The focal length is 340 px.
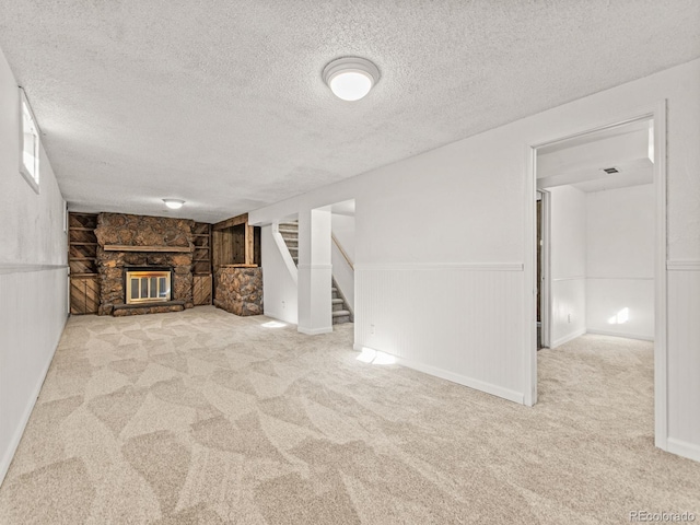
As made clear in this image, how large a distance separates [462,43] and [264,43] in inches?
39.2

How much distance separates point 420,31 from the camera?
5.30 ft

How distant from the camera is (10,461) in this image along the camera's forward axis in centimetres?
176

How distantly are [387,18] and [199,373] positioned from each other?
319 centimetres

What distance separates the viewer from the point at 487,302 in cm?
282

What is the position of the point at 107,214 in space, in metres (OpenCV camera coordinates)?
(-5.16, -1.01, 7.20)

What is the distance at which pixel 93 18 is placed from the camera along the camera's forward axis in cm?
150

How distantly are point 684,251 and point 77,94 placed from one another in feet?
12.5

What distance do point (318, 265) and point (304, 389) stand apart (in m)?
2.60

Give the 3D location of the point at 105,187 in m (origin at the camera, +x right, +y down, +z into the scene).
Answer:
(-3.52, -1.08, 4.87)

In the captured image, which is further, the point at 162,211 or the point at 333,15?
the point at 162,211

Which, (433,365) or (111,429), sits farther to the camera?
(433,365)

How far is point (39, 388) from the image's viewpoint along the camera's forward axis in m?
2.76

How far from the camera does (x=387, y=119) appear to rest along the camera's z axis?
2.61m

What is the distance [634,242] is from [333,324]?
469 centimetres

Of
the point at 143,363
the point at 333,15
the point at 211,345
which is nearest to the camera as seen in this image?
the point at 333,15

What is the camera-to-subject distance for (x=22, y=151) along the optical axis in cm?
221

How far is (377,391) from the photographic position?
9.13ft

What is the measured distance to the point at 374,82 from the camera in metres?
2.00

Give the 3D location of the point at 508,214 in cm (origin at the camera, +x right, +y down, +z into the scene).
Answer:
(126, -38, 269)

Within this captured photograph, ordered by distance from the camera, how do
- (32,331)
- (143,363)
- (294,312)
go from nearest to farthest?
(32,331) < (143,363) < (294,312)

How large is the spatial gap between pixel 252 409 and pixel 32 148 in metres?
2.74

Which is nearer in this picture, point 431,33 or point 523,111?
point 431,33
